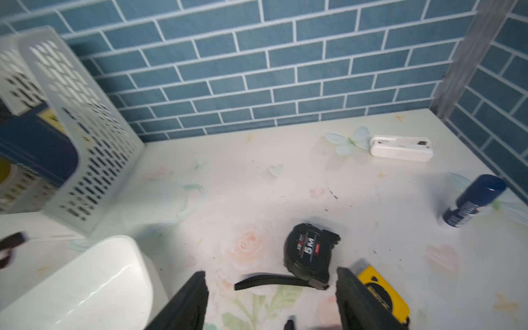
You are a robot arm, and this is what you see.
Would the gripper still be short of the black tape measure at (x=308, y=245) after advancing 17 centimetres in the direction it points?
no
How much further along its pointing direction must the tool tip go to reach the level of the small white case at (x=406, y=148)? Give it in cm.
Approximately 28.3 centimetres.
Must the end effector translate rightward to align with the black tape measure at (x=308, y=245)?
yes
Please say if the small white case is on the left or right of the tool.
Right.
